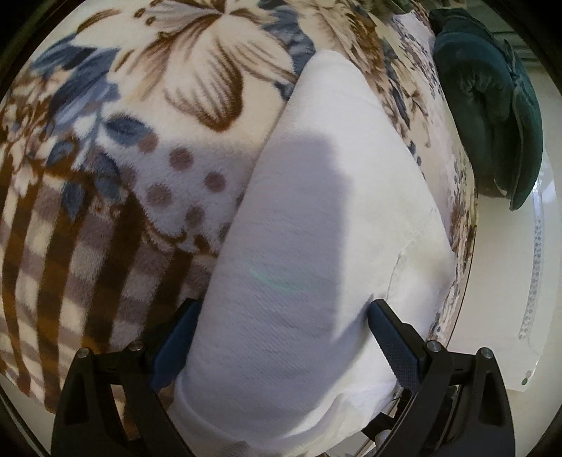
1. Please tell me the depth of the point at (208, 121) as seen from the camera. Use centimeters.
It's 9.1 centimeters away.
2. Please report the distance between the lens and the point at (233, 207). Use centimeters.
It's roughly 10.5 centimeters from the lens.
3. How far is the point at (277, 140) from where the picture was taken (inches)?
About 3.9 inches.
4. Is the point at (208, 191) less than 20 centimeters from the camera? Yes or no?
Yes
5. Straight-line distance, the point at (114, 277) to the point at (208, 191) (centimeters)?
About 6.2 centimeters, straight-line.
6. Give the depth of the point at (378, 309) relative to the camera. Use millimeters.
It's roughly 104 millimeters from the lens.
